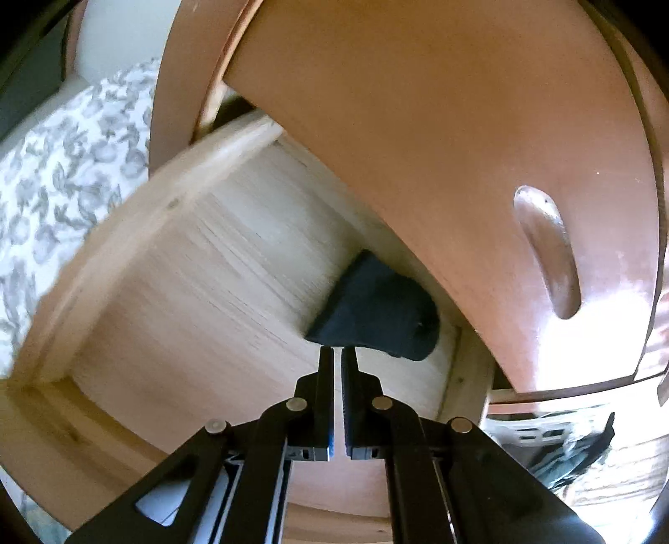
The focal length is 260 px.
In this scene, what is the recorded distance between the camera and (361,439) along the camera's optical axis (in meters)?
0.069

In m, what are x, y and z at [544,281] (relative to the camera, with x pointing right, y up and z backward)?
(0.158, 0.004, -0.144)

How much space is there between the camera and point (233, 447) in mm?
64

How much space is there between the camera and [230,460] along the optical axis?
0.061 metres

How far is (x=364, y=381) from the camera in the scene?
0.094m

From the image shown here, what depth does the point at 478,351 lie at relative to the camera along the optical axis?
1.105 feet

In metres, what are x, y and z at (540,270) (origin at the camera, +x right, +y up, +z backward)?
(0.149, 0.012, -0.140)

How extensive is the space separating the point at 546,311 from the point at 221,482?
240 mm

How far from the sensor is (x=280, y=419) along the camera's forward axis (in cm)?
7.0

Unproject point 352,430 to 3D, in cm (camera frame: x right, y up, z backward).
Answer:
(0.6, -4.5, -7.2)

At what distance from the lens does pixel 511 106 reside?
7.9 centimetres

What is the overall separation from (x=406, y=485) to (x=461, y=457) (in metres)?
0.020

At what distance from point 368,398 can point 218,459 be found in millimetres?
54

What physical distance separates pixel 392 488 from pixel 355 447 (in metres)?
0.020

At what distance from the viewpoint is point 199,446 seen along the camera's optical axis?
0.058 m

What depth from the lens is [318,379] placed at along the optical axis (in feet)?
0.306
